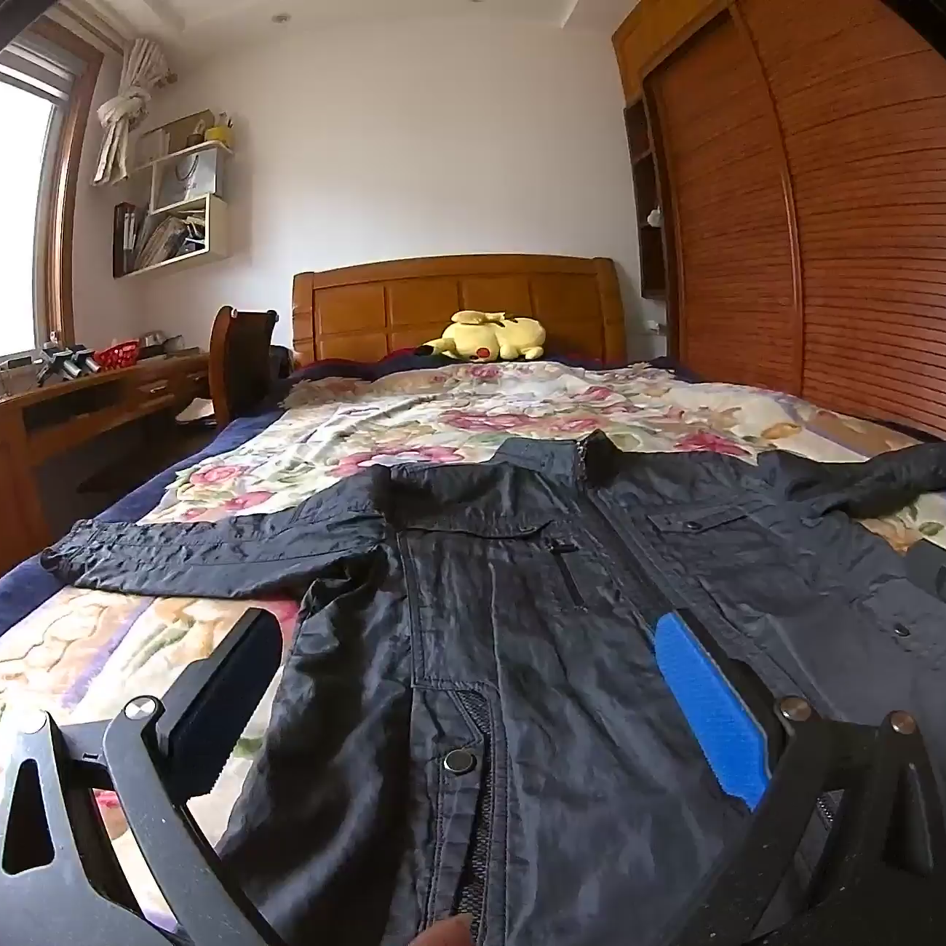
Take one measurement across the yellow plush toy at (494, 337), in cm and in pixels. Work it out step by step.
True size ≈ 36.9 cm
Endpoints: (443, 333), (544, 341)
Apparent size = sqrt((544 - 443)^2 + (341 - 333)^2) = 101 px
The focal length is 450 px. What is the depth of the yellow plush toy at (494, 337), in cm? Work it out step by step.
Distance = focal length * true size / apparent size = 450 * 36.9 / 101 = 164.4 cm
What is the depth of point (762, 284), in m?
1.008
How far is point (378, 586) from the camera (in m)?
0.319
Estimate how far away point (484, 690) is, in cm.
22.1
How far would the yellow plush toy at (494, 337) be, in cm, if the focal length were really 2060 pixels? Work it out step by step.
Distance = focal length * true size / apparent size = 2060 * 36.9 / 101 = 752.6 cm
